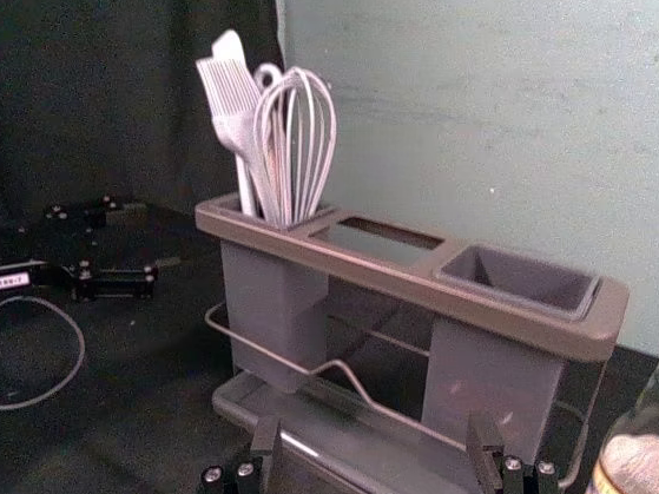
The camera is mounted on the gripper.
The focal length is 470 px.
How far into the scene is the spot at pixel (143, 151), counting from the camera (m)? 0.817 m
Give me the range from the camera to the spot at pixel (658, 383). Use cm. 18.9 cm
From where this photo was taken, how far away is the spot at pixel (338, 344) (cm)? 43.4 cm
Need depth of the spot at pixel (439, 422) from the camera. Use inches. 9.4 in
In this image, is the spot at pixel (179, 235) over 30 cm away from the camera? Yes
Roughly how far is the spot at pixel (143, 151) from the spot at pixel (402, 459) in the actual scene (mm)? 705 mm
